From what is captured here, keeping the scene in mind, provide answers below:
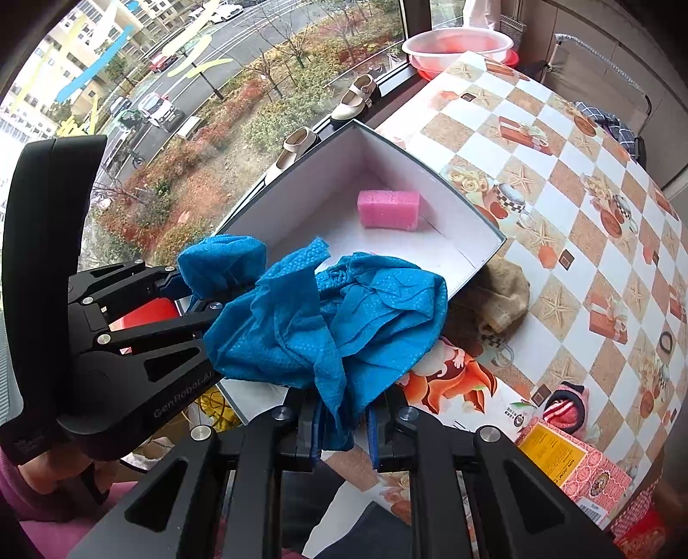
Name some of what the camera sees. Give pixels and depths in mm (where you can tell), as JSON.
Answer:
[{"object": "red carton", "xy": [576, 468]}, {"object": "printed packet", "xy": [456, 378], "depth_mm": 210}, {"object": "checkered table", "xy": [558, 172], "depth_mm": 272}, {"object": "tan cloth", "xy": [499, 297], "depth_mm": 231}]

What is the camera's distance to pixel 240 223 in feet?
0.857

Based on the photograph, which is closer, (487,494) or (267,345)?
(487,494)

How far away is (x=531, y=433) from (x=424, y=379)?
159 millimetres

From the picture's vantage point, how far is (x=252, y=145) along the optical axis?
4.980 ft

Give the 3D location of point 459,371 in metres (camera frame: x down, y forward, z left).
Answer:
(0.068, 0.211, -0.099)

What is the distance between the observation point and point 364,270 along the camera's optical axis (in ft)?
0.331

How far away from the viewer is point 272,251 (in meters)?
0.340

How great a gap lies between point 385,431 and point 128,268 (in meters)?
0.172

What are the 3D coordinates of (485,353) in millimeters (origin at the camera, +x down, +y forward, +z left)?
(67, 265, -156)

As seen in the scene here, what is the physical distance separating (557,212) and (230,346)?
1.309 feet

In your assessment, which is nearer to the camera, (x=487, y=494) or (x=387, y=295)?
(x=487, y=494)

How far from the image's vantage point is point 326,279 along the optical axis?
0.102 m

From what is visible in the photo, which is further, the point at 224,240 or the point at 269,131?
the point at 269,131

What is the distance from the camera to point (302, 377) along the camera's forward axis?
8.8 centimetres

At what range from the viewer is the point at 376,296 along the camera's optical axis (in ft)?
0.312

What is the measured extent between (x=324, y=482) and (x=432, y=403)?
1.136 feet

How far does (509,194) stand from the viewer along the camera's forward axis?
0.288 m
